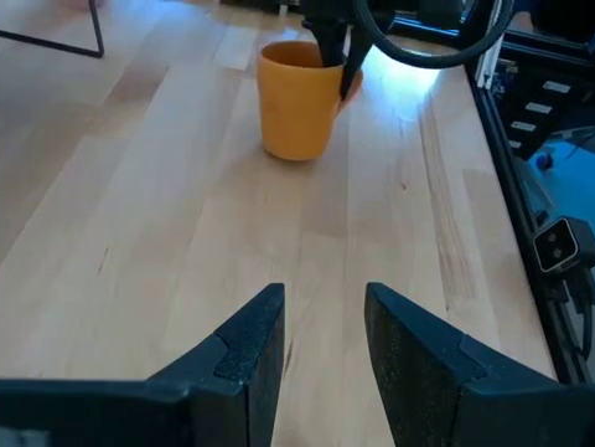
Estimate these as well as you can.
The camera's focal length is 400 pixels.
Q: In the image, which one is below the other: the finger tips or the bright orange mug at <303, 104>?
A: the finger tips
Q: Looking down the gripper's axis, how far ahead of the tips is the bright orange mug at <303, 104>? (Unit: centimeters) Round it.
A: 30
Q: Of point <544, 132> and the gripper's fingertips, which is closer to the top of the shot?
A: point <544, 132>
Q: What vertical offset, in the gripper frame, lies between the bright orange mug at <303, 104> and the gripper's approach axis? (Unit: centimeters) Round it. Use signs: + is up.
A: 3
